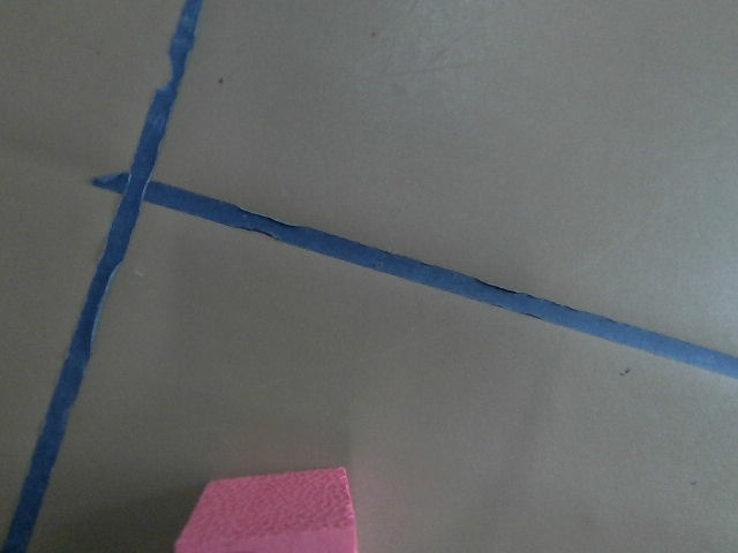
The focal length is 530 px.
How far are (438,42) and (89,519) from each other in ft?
0.875

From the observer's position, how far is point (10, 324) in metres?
0.229

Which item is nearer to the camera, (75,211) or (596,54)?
(75,211)

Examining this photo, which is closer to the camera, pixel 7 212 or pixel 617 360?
pixel 7 212

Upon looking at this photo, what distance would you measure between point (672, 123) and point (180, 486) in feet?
0.950

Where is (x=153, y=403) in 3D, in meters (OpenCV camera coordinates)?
(-0.095, 0.057, 0.234)

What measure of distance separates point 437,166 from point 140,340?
15.6 cm

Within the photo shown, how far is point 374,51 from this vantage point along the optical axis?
24.9 cm

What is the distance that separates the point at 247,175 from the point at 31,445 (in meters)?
0.149

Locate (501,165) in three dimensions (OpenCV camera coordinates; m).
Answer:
(0.062, -0.052, 0.254)

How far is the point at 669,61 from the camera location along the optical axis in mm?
265

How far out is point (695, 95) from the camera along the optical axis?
0.266m

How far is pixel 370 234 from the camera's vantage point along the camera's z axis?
246mm

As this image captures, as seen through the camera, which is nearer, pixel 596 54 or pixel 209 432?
pixel 209 432

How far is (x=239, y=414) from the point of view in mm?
238

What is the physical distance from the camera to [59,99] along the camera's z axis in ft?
0.767

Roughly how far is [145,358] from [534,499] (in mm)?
190

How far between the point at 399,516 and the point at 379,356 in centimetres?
7.4

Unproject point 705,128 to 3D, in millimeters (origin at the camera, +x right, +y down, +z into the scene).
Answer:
(167, -73, 266)

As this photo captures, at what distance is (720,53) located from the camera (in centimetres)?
26.8

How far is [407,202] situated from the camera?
24.9 cm
